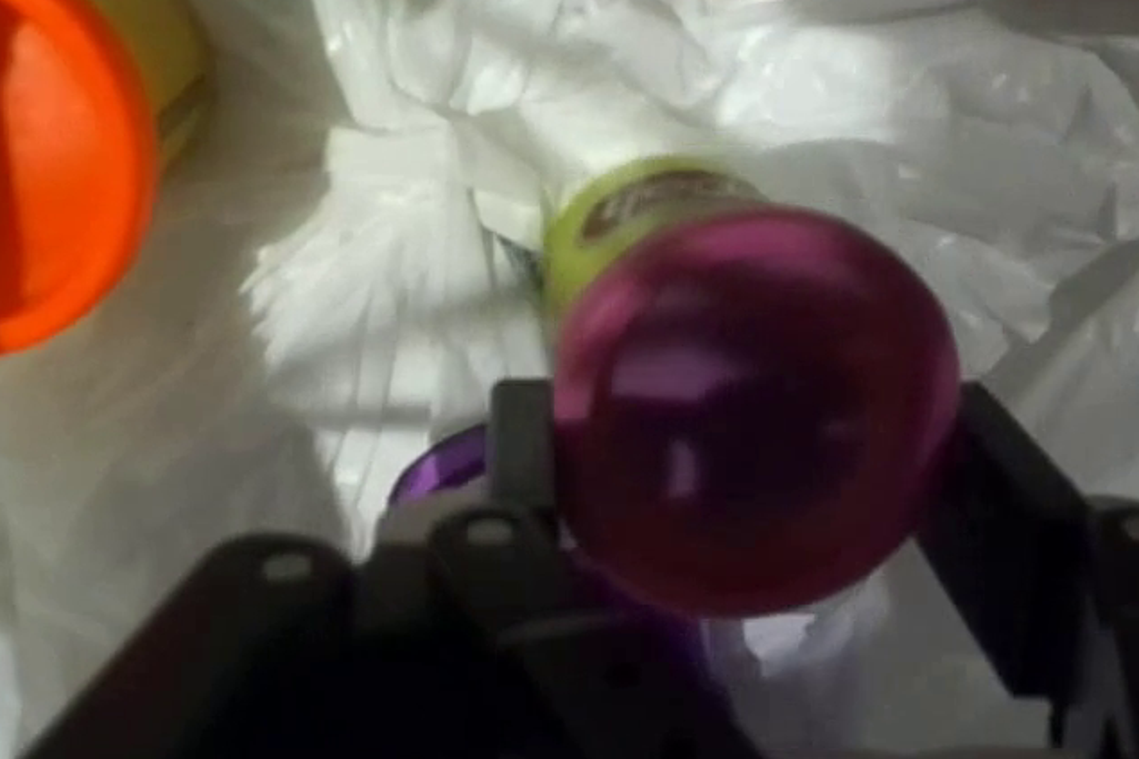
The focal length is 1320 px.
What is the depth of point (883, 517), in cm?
15.0
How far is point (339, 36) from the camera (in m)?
0.192
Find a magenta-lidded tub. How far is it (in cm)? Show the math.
Pixel: (757, 420)
Opposite edges: (554, 400), (958, 368)
Size in the image = sqrt((958 - 554)^2 + (400 - 368)^2) = 405 px
Real size: about 4.6 cm
Depth = focal length * real size / size in the image = 1320 * 4.6 / 405 = 15.0 cm
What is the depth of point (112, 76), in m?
0.147
